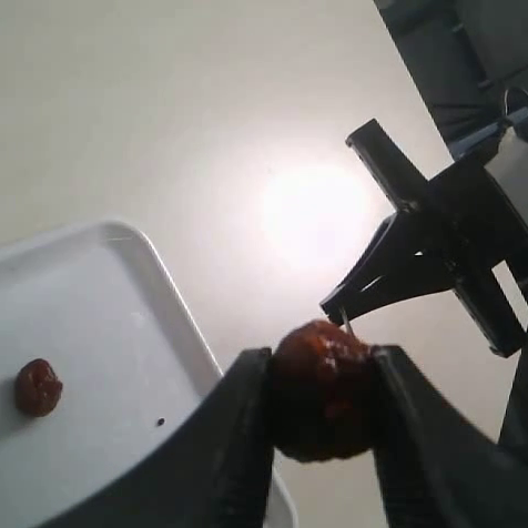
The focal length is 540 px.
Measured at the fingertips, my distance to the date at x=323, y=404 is 1.3 centimeters.
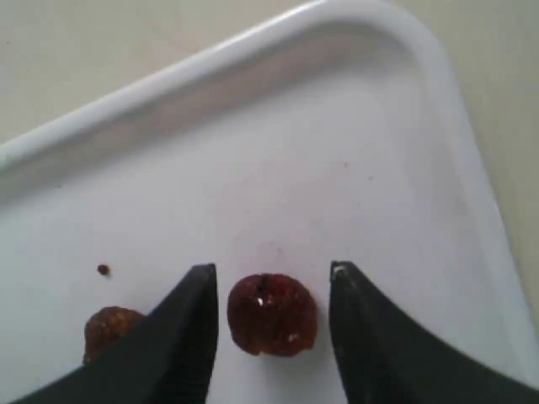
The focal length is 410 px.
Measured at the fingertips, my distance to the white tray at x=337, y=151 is 4.7 centimeters.
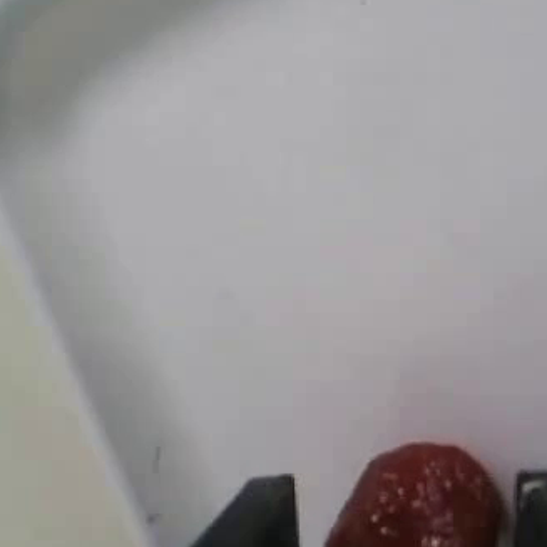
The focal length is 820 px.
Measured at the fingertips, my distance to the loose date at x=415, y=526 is 0.3 centimeters.
